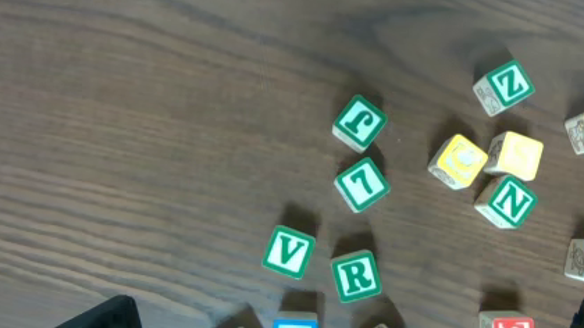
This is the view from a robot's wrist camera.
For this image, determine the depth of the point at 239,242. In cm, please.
35.4 centimeters

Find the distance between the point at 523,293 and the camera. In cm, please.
33.5 centimeters

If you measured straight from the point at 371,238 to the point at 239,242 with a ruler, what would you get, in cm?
10.2 centimeters

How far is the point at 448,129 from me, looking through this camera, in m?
0.357 meters

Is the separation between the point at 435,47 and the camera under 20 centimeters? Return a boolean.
False

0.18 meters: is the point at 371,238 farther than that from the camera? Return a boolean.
True

